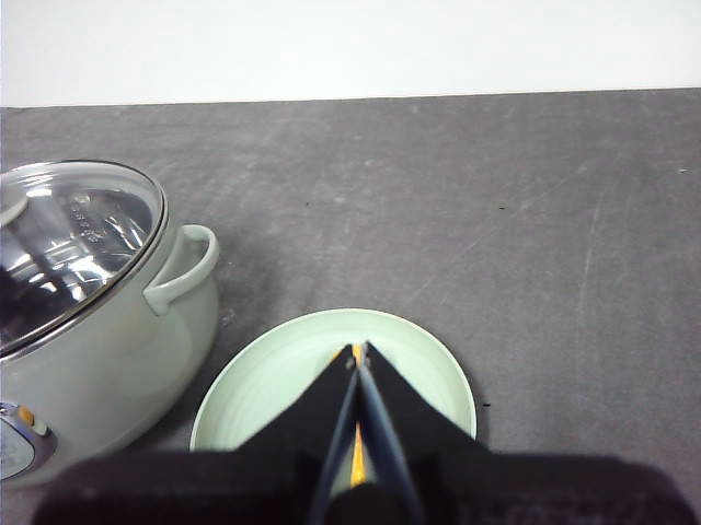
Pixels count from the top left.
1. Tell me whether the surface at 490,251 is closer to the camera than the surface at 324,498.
no
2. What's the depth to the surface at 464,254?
19.4 inches
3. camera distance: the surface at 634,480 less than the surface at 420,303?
yes
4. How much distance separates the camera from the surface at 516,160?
23.8 inches
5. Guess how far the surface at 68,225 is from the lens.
17.3 inches
